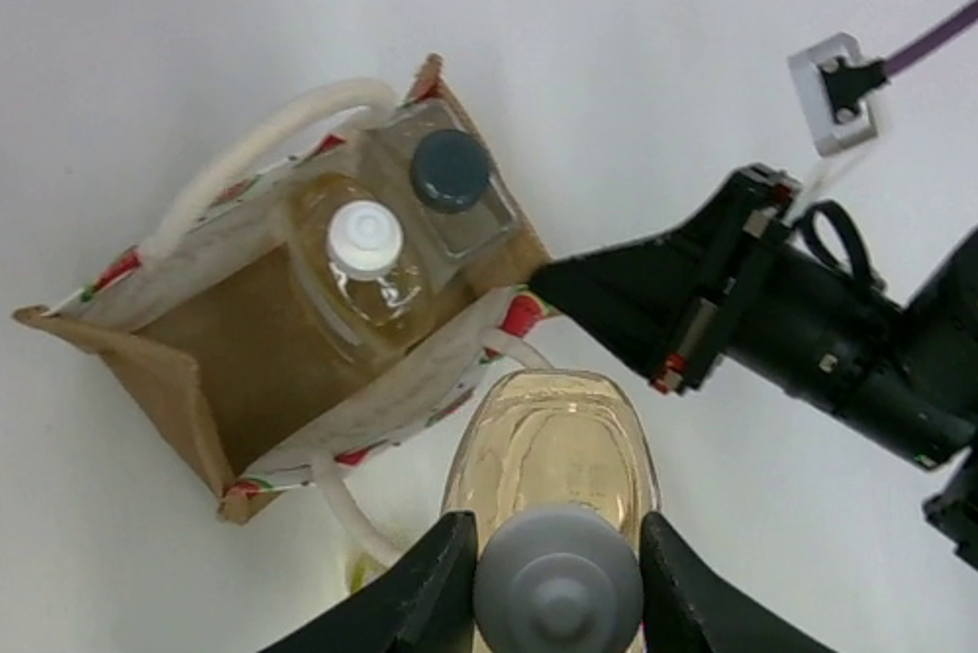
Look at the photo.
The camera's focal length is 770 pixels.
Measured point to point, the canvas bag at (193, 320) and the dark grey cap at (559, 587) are 41.3 centimeters apart.
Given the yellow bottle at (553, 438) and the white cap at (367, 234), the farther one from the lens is the white cap.
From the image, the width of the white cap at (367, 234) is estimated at 3.1 centimeters.
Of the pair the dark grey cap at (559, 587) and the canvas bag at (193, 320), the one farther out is the canvas bag.
